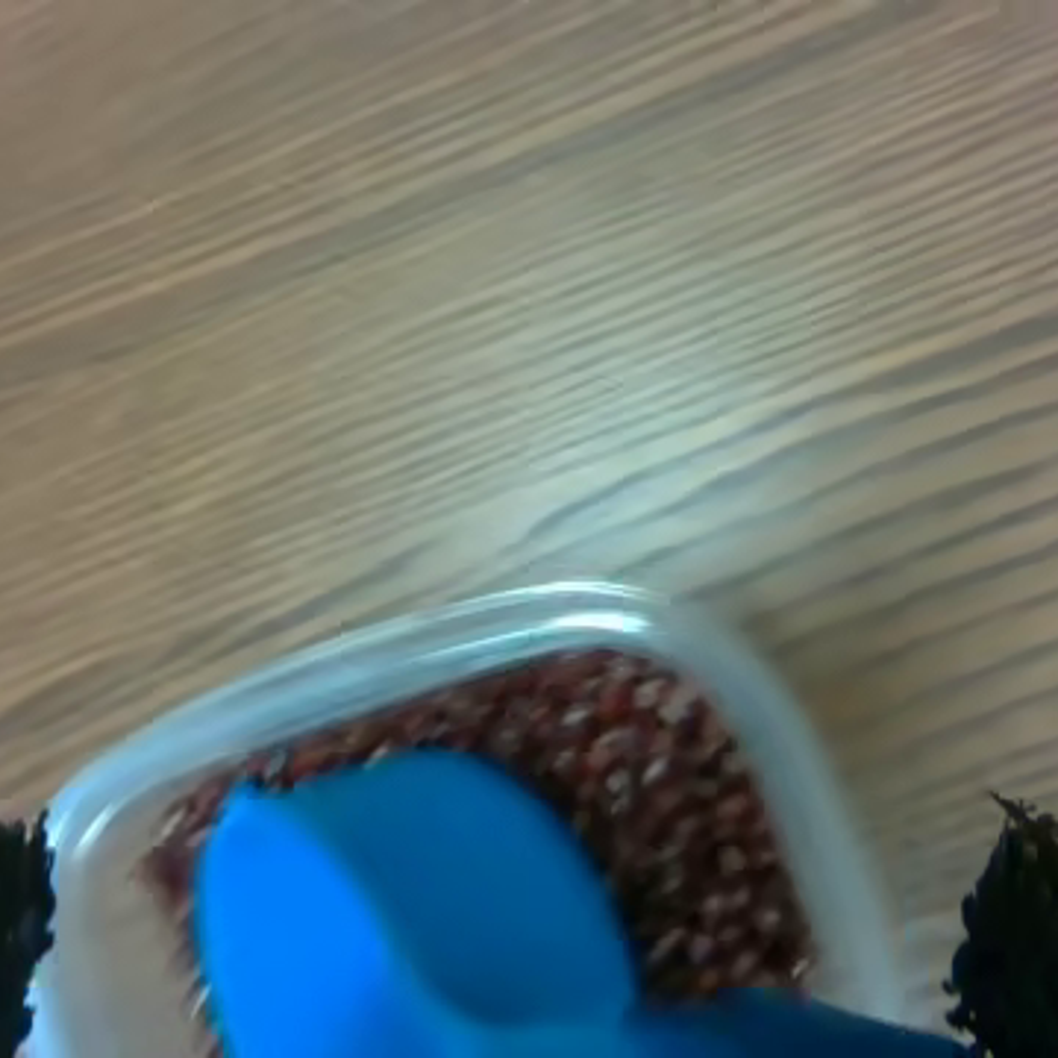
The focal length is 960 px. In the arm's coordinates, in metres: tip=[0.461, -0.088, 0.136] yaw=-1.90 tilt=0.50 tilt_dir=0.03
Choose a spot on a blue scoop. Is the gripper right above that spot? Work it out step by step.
Blue scoop: at (401, 839)
Where the gripper would land: (617, 714)
Error right in the picture: about -0.036 m
Error up in the picture: about -0.020 m
Picture right, in the arm's axes = (cos(yaw), sin(yaw)) = (cos(-1.90), sin(-1.90)) = (-0.323, -0.946)
Picture up, in the arm's axes = (-sin(yaw), cos(yaw)) = (0.946, -0.323)
Move = error right * picture right + error up * picture up = -0.036 * (-0.323, -0.946) + (-0.020) * (0.946, -0.323) = (-0.007, 0.041) m
New position = tip + move = (0.461, -0.088) + (-0.007, 0.041) = (0.454, -0.047) m
Distance to move = sqrt((-0.007)^2 + 0.041^2) = 0.042 m
Lined up (within 0.02 m)? 0.042 >= 0.02, so no
